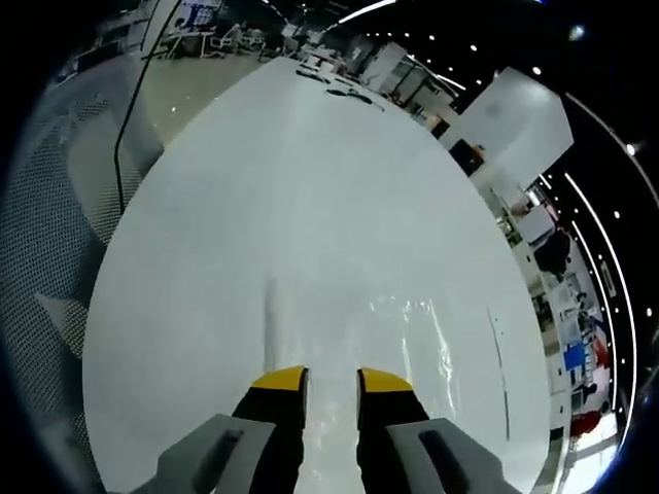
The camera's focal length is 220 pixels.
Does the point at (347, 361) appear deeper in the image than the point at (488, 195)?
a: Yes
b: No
b
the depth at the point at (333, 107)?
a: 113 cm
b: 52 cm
b
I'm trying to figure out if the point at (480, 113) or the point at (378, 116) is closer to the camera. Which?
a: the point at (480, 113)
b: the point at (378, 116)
b
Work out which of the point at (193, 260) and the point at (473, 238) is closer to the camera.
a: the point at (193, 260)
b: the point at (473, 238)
a
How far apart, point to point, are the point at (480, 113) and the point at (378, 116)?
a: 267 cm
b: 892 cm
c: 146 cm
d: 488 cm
a
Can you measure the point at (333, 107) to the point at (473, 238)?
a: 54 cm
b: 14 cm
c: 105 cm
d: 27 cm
a
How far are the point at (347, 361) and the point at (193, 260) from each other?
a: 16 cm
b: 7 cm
a
